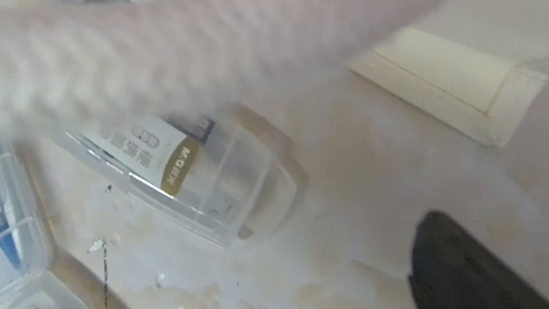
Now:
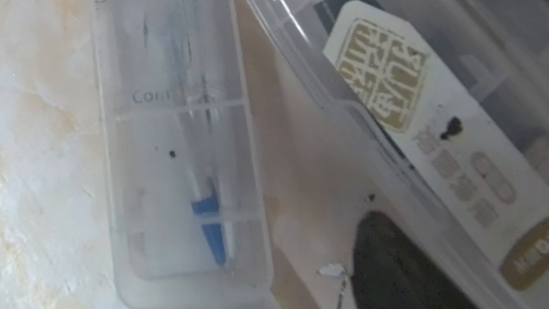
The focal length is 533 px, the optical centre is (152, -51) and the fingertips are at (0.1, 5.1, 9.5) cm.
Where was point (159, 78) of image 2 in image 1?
out of view
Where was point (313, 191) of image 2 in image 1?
[72, 200]
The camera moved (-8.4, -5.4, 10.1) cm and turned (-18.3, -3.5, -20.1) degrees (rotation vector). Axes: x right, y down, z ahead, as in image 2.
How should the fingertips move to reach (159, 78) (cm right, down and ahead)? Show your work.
Match in image 1: out of view, so can't triangulate
Depth by eye ≈ 15.7 cm
Right of the camera ≈ 0.2 cm
Down from the camera ≈ 3.5 cm
From the fingertips = (right, down, depth) - fingertips = (0.2, 3.5, 15.7) - (0.1, 5.1, 9.5) = (0.1, -1.6, 6.2) cm
Between the fingers? no
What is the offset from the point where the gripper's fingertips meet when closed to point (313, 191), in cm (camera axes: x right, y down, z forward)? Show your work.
Match in image 1: (72, 200)
Lens distortion: small
Corrected for the turn = (72, 200) rotated by (18.3, 3.5, 20.1) degrees = (64, -17)
Parallax in x = 64 - 313 = -249 px
Pixels from centre = 64 - 152 = -88 px
Depth = (focal length * move right - pixels from centre * move ahead) / parallax = (533 * (-8.4) - (-88) * 10.1) / (-249) = (-4477.2 - (-888.8)) / (-249) = -3588.4 / (-249) = 14.4 cm
Right of the camera ≈ 4.4 cm
Down from the camera ≈ 6.1 cm
From the fingertips = (right, down, depth) - fingertips = (4.4, 6.1, 14.4) - (0.1, 5.1, 9.5) = (4.3, 1.0, 4.9) cm
Between the fingers? no
